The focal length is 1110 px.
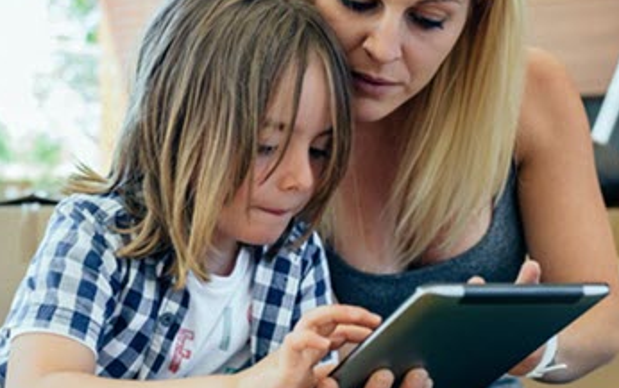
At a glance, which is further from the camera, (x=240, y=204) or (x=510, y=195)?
(x=510, y=195)

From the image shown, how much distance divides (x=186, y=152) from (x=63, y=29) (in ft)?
5.34

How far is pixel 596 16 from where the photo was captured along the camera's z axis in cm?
277

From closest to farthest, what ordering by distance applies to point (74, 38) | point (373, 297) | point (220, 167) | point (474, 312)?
point (474, 312) < point (220, 167) < point (373, 297) < point (74, 38)

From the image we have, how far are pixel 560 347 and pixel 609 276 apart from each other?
0.47 feet

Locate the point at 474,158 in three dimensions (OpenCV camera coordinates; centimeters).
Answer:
(16, -4, 109)

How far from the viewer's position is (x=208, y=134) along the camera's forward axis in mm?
857

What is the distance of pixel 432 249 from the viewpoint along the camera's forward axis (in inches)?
44.7

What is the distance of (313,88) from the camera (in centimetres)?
88

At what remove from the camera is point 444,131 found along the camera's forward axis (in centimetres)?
111

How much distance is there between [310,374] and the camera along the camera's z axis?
0.72 meters

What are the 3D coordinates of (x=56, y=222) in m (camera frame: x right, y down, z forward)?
(-0.20, 0.02, 0.88)

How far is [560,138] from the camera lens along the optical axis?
3.81 ft

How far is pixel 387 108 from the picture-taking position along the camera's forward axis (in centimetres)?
101

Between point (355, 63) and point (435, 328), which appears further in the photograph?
point (355, 63)

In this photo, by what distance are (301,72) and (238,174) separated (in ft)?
0.31

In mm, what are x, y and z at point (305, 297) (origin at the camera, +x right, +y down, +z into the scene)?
(-4, 95, 1010)

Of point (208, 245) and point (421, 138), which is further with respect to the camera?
point (421, 138)

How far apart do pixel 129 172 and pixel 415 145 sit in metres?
0.33

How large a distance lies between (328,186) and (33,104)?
1544 mm

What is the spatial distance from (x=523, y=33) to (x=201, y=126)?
1.27 feet

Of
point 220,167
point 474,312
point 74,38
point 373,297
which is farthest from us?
point 74,38

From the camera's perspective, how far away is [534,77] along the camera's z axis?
119cm
